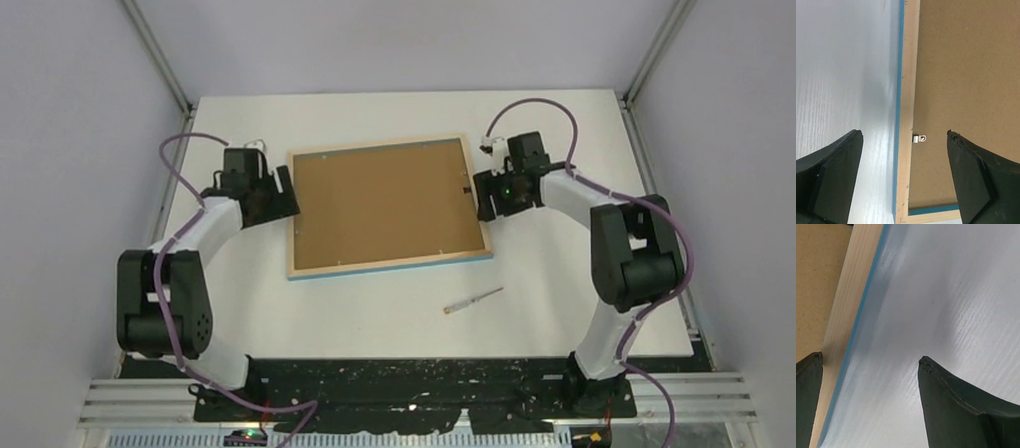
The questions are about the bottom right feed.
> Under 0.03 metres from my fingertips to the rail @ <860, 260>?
No
